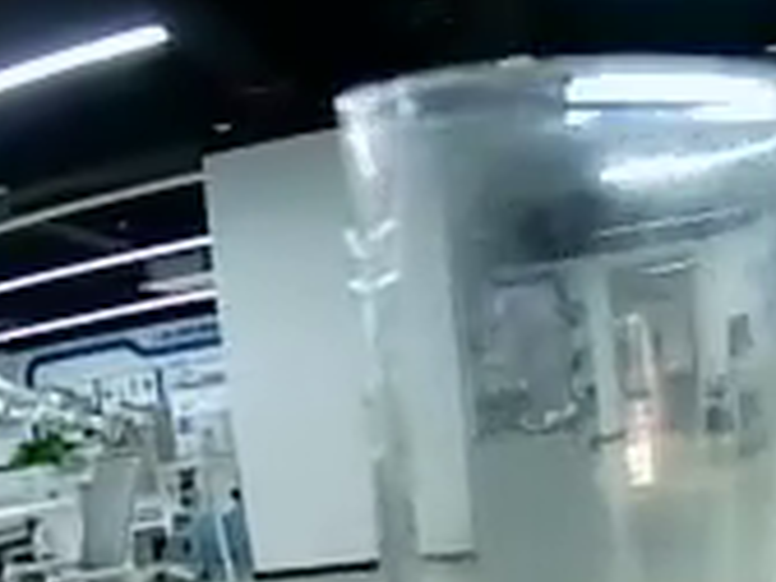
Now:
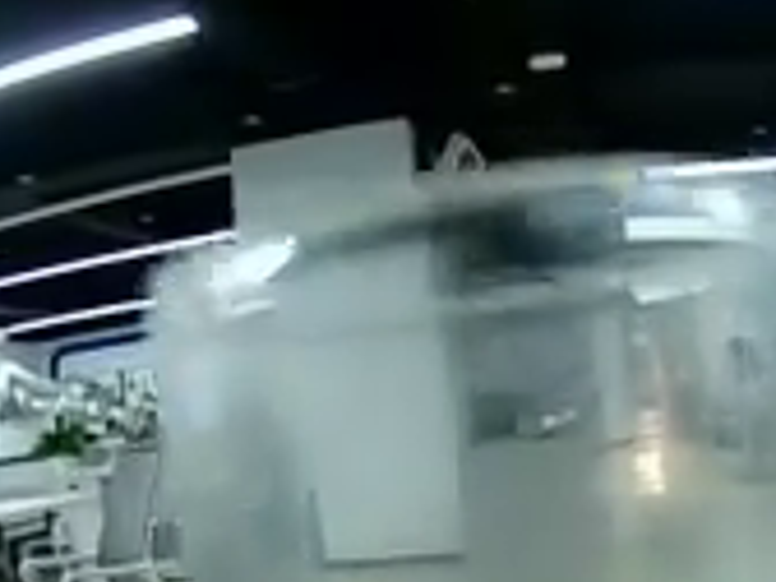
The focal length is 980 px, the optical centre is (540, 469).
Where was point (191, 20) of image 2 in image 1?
[162, 30]
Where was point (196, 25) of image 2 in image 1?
[167, 34]
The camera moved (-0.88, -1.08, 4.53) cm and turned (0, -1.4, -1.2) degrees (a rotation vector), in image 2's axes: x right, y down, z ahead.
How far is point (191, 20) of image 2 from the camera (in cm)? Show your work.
Match in image 1: (162, 30)
Lens distortion: too large to triangulate
Estimated depth: about 336.8 cm
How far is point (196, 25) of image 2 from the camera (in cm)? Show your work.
Match in image 1: (167, 34)
Lens distortion: too large to triangulate
Estimated depth: about 339.6 cm
